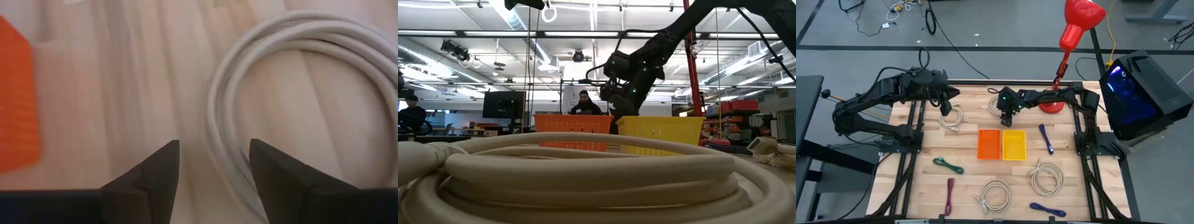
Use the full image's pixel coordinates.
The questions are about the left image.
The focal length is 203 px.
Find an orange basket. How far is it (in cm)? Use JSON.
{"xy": [15, 99], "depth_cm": 11.6}
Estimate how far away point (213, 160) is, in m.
0.131
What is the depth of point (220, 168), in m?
0.126
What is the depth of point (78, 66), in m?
0.147
